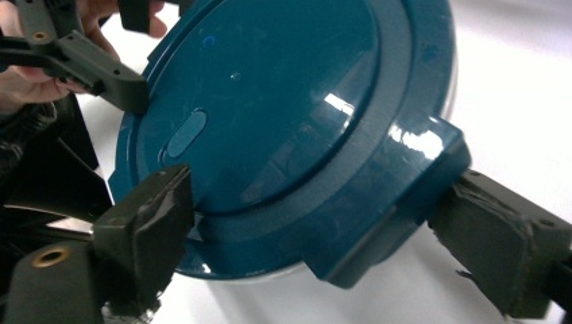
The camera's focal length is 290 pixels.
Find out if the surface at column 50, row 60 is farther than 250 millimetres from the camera no
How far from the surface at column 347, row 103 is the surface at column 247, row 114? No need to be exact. 36 millimetres
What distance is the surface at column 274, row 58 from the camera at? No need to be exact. 105 millimetres
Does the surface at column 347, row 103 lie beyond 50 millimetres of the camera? yes
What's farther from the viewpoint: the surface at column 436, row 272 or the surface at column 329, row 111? the surface at column 436, row 272
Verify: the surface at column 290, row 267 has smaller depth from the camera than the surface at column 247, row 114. yes
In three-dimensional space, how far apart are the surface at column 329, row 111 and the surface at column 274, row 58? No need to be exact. 36 millimetres
